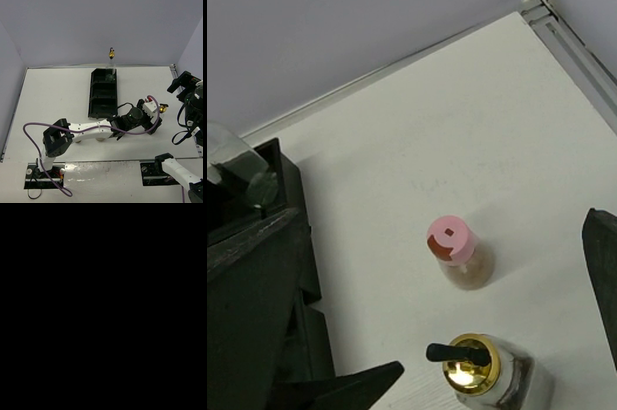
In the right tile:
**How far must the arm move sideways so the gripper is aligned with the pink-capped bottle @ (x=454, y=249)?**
Right: 1.2cm.

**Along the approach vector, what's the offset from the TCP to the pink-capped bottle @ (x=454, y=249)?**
15.9cm.

